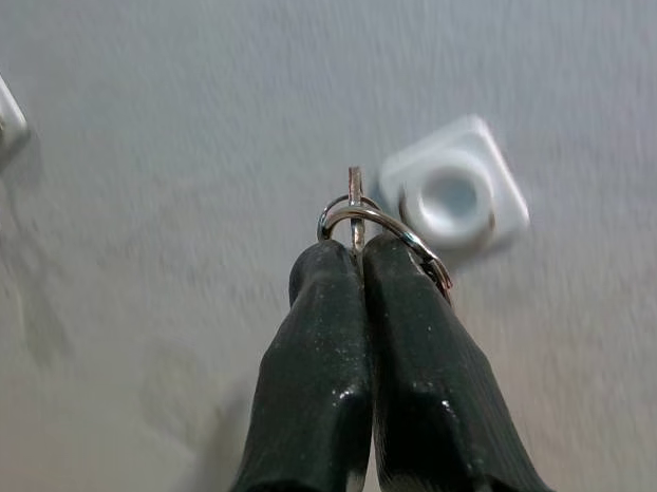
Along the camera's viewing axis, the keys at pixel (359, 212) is 12.9 centimeters out.
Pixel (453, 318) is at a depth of 6.9 centimeters.
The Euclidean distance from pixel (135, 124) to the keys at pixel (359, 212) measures 11.1 centimeters.
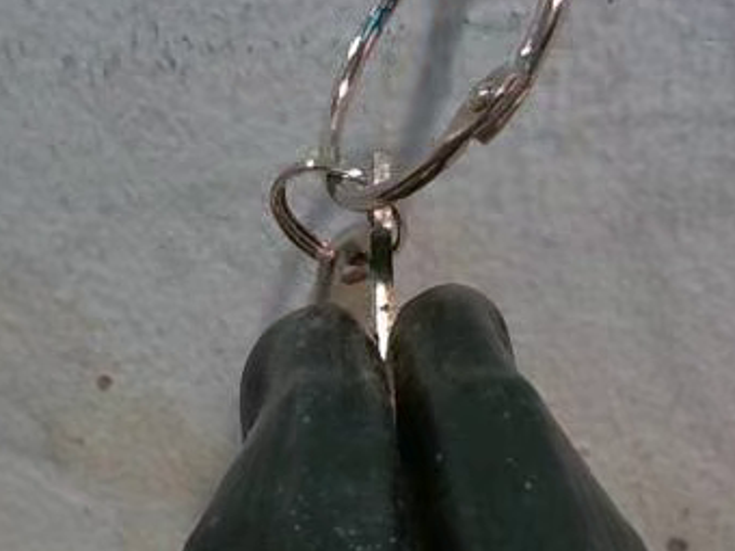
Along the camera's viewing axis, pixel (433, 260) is 13.4 centimeters out.
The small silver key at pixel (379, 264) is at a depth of 12.8 centimeters.
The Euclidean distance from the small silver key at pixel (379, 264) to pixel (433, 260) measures 1.0 centimeters.
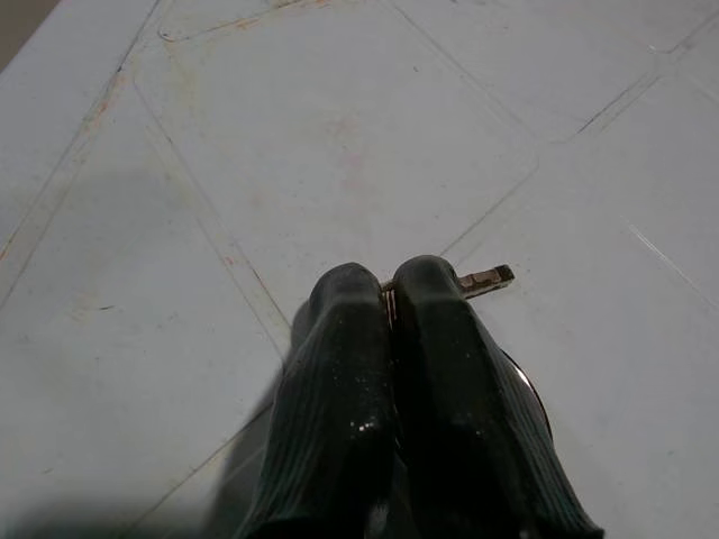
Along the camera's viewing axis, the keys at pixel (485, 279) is 11.6 centimeters out.
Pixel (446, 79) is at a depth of 15.7 centimeters.
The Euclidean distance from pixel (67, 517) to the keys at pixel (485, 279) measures 9.9 centimeters.
